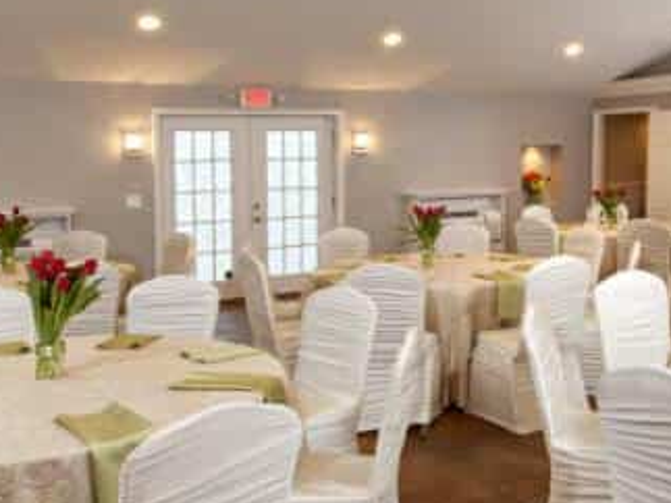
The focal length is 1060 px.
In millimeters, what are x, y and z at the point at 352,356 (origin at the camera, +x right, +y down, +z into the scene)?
(66, 411, 4128)

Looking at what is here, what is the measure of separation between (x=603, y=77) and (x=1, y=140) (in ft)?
22.5

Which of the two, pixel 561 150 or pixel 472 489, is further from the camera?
pixel 561 150

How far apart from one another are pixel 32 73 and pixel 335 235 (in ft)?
11.1

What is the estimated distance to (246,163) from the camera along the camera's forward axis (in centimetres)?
1108

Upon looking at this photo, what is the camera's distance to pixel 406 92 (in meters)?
11.9

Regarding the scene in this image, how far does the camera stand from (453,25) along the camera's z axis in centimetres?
1007

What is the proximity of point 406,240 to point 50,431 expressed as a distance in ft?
29.8

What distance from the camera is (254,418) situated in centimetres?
224

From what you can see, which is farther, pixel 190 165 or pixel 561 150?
pixel 561 150

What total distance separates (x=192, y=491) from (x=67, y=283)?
58.5 inches

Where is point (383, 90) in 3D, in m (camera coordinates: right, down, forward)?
(0.53, -1.72, 11.74)

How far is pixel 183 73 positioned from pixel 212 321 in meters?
5.74

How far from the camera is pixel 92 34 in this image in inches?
356

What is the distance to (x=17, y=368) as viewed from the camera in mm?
3652

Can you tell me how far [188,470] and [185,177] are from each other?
28.8ft

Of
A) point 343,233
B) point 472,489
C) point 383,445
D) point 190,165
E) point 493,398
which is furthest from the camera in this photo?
point 190,165

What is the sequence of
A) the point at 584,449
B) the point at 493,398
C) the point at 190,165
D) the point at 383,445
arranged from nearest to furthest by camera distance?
the point at 383,445 < the point at 584,449 < the point at 493,398 < the point at 190,165

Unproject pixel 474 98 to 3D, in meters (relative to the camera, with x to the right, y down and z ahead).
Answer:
(1.61, -1.74, 12.39)

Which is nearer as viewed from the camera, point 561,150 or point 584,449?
point 584,449

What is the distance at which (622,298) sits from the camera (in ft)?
14.3

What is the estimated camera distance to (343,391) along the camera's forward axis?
4.15 m

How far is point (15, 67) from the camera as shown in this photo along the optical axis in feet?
30.9
